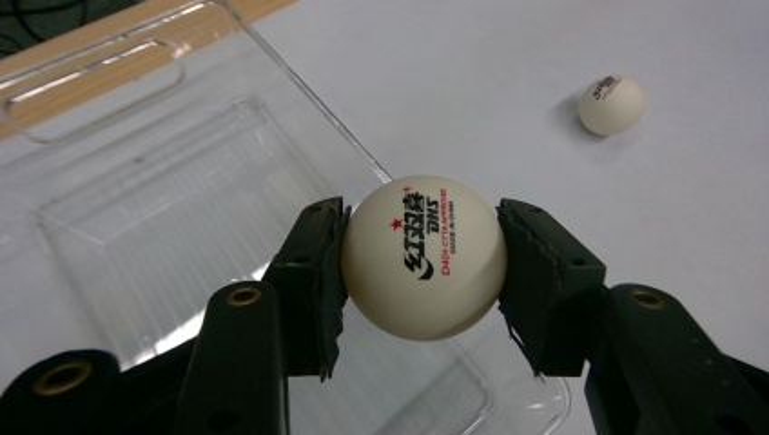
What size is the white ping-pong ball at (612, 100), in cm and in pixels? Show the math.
True size ~ 3.7 cm
Endpoints: (612, 77), (612, 135)
Size in the image = 135 - 77 = 58 px
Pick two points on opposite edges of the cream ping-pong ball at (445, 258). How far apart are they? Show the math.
True size ~ 3.3 cm
Endpoints: (341, 258), (506, 258)
Size in the image = 506 - 341 = 165 px
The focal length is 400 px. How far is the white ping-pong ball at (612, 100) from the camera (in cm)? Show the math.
Distance from the camera = focal length * true size / size in the image = 400 * 3.7 / 58 = 25.5 cm
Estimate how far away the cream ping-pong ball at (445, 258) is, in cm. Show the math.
Distance from the camera = focal length * true size / size in the image = 400 * 3.3 / 165 = 8.0 cm
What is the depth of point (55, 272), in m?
0.22
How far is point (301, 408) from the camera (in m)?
0.20
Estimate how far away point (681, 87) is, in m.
0.31
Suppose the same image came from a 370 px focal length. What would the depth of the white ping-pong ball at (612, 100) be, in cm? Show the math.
Distance from the camera = focal length * true size / size in the image = 370 * 3.7 / 58 = 23.6 cm
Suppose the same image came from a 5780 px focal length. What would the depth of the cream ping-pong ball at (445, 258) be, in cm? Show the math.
Distance from the camera = focal length * true size / size in the image = 5780 * 3.3 / 165 = 115.6 cm
